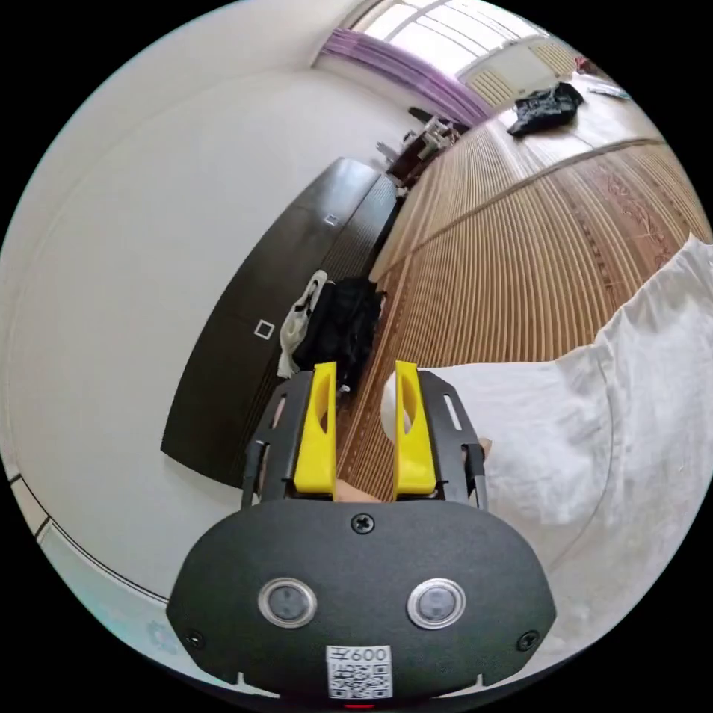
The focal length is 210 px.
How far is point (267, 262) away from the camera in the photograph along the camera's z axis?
1.116 metres

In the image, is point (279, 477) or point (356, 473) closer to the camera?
point (279, 477)

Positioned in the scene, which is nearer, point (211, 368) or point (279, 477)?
point (279, 477)

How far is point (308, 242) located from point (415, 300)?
0.939 meters

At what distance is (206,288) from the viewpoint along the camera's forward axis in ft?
3.170

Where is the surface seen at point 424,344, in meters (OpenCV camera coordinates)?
(0.169, -0.030, 0.510)

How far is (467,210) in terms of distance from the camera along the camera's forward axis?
56.5 centimetres

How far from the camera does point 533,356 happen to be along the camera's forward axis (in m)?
0.263

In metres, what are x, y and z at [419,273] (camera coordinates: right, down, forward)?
(0.214, -0.286, 0.677)

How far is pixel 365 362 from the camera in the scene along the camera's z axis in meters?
0.731

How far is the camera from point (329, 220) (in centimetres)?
129.9

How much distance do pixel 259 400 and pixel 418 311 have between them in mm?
881

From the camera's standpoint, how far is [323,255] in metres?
1.244

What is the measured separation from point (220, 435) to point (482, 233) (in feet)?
4.503

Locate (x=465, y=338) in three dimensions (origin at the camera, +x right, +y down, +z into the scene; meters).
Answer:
(0.226, -0.039, 0.404)

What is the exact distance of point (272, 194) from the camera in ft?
3.968

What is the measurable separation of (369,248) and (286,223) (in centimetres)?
58.5

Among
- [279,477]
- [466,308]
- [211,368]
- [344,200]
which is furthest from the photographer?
[344,200]

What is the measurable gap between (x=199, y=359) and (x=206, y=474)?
621 millimetres

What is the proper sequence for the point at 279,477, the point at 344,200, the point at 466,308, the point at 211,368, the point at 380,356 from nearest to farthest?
the point at 279,477 → the point at 466,308 → the point at 380,356 → the point at 211,368 → the point at 344,200

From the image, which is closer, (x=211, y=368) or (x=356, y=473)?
(x=356, y=473)

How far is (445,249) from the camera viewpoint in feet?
1.950

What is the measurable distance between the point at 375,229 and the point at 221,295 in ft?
3.755
